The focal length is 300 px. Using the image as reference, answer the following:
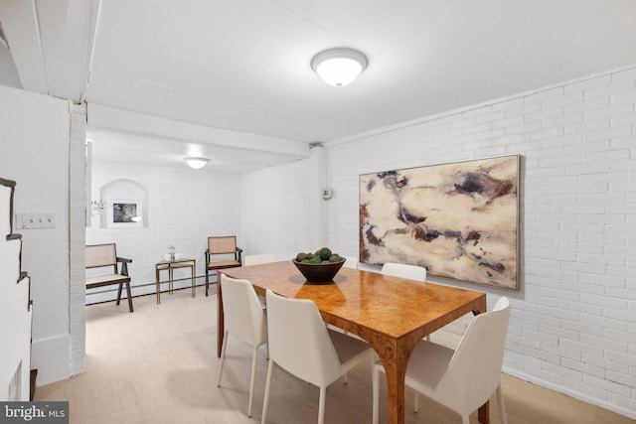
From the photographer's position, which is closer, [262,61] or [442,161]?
[262,61]

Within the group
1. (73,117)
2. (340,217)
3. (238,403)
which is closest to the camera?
(238,403)

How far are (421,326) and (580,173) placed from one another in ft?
5.84

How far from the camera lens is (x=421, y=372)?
62.1 inches

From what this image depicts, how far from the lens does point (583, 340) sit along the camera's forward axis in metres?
2.13

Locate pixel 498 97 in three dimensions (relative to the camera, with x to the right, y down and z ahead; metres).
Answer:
(1.52, -0.96, 2.52)

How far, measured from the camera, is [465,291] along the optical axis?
6.52 feet

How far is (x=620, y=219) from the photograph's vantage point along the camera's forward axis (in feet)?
6.51

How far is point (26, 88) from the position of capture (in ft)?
7.23

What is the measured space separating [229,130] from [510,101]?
2.80 meters

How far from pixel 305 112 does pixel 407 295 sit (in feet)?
6.36

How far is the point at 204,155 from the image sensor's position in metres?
4.22

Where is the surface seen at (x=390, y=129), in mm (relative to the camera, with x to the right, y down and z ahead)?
(808, -925, 3357)

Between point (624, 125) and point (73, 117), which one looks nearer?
point (624, 125)

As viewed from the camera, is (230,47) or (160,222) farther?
(160,222)

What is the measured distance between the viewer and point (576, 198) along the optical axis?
7.08 ft

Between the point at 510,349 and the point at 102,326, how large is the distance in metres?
4.22

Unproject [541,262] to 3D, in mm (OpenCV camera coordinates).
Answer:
(1727, 392, 2316)

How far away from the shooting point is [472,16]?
1487 millimetres

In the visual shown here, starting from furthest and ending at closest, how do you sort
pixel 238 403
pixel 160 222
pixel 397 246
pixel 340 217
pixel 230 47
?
pixel 160 222
pixel 340 217
pixel 397 246
pixel 238 403
pixel 230 47

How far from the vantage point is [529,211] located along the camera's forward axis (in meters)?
2.36

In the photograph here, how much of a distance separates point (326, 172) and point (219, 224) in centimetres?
273

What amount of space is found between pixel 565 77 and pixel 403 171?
1454 millimetres
